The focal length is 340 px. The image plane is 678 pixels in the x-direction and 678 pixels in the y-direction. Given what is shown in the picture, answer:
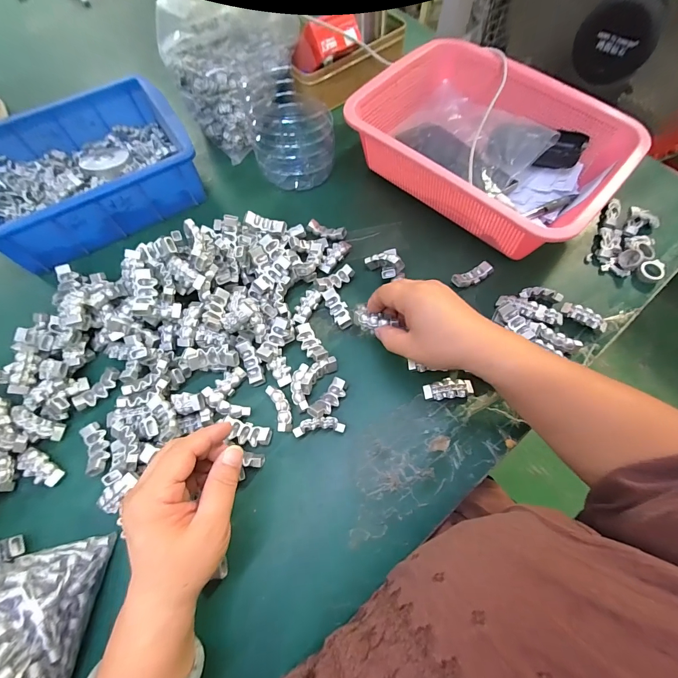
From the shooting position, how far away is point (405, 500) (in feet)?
0.992

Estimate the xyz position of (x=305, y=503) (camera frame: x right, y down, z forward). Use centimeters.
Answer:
(-2.9, 14.9, 30.4)

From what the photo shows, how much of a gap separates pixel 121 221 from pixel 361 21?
44.0 centimetres

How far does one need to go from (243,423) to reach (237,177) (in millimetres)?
356

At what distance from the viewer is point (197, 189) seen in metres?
0.445

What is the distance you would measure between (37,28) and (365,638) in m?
1.010

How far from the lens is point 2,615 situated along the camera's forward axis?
0.235 meters

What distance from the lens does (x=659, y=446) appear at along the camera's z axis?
23.4cm

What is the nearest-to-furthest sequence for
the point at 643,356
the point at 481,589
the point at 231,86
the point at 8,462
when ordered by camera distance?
the point at 481,589 → the point at 8,462 → the point at 231,86 → the point at 643,356

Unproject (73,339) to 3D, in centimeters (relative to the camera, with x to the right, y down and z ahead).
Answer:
(-26.4, 0.3, 35.4)

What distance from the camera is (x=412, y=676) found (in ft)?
0.516

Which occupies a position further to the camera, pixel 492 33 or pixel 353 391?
pixel 492 33

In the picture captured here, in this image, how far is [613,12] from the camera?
0.440 m

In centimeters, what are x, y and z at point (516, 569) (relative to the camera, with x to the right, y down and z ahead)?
(9.7, 12.5, 17.7)

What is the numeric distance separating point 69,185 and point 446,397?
0.491 m

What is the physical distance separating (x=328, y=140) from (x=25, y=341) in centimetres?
40.9

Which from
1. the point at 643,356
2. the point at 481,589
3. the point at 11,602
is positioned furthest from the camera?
the point at 643,356

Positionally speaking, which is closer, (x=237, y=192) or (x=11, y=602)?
(x=11, y=602)

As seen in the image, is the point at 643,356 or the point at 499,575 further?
the point at 643,356

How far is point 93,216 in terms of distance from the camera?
40.0cm

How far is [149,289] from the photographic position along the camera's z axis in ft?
1.157

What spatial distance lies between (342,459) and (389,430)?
5.3cm

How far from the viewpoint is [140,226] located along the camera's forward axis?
441 mm
